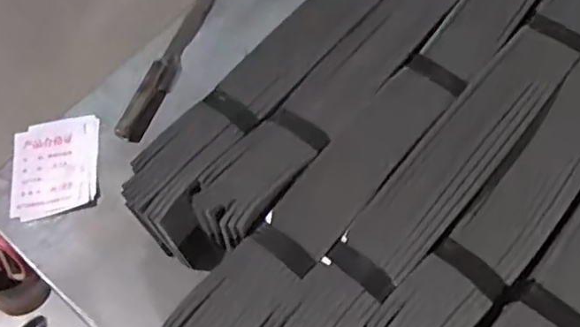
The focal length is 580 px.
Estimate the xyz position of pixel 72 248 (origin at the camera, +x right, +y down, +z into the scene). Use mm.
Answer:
(-221, 87, 573)

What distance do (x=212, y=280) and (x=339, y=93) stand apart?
20.1cm

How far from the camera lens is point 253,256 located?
44.0 cm

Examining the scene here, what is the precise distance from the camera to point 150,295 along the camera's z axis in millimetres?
558

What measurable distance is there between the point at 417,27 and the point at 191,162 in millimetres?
248

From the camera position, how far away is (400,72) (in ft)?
1.713

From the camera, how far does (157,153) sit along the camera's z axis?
1.592 feet

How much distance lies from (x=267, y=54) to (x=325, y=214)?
17.2cm

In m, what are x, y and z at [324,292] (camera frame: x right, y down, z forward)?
(0.025, 0.095, 0.428)

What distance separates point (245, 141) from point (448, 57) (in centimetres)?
20.1

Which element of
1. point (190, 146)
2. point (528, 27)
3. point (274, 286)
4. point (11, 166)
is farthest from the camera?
point (11, 166)

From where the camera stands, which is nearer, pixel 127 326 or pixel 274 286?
pixel 274 286

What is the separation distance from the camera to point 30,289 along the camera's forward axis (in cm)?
67.6

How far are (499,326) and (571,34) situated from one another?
0.936ft

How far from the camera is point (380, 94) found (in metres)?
0.510

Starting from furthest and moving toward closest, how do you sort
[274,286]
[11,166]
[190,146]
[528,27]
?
[11,166] → [528,27] → [190,146] → [274,286]

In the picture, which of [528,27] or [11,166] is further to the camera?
[11,166]

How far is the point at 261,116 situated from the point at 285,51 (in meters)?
0.075

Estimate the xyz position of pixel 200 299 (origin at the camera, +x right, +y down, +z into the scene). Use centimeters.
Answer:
(-6.8, 10.2, 42.8)

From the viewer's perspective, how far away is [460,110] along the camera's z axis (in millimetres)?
498

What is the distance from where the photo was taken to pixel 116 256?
1.802ft

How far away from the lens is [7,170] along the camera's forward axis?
0.607 metres

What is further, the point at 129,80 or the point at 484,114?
the point at 129,80
